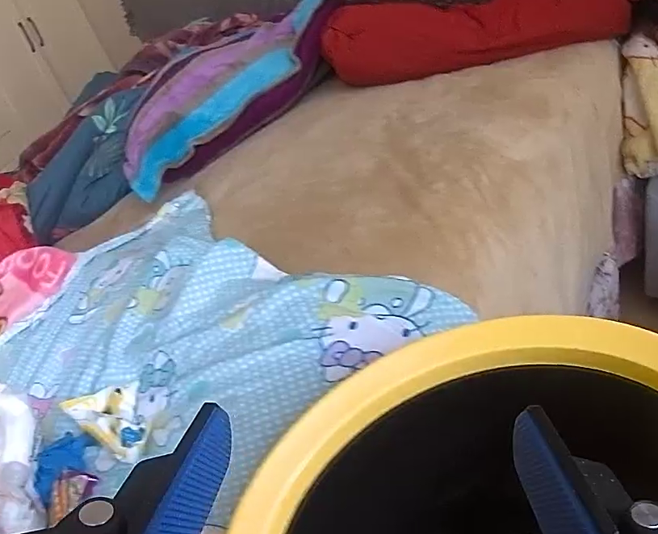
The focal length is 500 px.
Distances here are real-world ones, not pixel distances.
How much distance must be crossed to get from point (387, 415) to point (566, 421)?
0.103 meters

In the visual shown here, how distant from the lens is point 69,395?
43.5cm

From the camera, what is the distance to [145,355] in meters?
0.427

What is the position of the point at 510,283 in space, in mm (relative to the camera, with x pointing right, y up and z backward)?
(162, -14, -422)

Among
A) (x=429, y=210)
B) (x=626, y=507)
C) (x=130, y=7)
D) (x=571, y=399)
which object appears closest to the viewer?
(x=626, y=507)

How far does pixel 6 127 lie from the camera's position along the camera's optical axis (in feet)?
7.764

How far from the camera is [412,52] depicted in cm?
71.6

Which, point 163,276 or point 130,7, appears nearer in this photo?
point 163,276

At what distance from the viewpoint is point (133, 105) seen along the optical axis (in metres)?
0.993

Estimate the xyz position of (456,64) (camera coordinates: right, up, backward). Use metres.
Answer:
(0.190, 0.314, -0.701)

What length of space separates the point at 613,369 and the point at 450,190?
0.878ft

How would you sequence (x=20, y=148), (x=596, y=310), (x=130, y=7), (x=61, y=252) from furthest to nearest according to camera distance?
(x=20, y=148) > (x=130, y=7) > (x=61, y=252) > (x=596, y=310)

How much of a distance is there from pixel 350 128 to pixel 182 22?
159.5 cm

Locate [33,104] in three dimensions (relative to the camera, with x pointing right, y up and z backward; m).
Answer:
(-1.781, 0.979, -2.471)

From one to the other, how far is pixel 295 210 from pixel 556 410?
371 mm

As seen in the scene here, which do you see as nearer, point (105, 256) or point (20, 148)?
point (105, 256)

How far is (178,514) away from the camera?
0.089m

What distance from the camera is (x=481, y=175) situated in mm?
467

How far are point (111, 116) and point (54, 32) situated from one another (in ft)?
7.358

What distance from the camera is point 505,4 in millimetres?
653

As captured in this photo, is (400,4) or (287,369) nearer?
(287,369)

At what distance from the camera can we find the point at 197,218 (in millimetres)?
644

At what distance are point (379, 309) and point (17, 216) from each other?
79.8 centimetres
